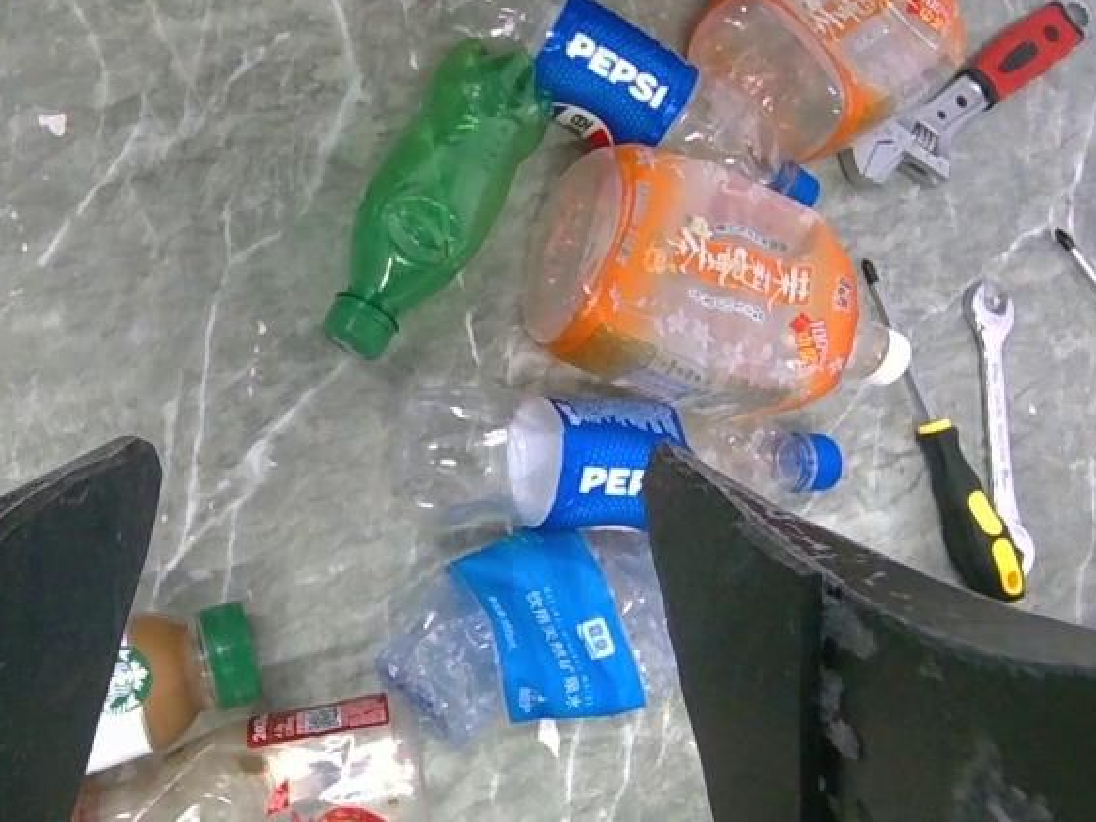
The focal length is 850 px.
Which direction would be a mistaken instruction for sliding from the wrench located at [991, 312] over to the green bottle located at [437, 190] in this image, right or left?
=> Right.
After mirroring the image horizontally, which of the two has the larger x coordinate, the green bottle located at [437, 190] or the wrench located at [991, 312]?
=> The green bottle.
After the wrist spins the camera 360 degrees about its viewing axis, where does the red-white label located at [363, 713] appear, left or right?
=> Left.
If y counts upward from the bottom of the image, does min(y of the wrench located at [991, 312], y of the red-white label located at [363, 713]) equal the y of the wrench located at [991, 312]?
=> No.
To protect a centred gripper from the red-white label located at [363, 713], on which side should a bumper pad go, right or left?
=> Left.
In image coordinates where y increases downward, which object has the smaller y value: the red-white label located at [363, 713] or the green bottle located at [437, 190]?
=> The green bottle.
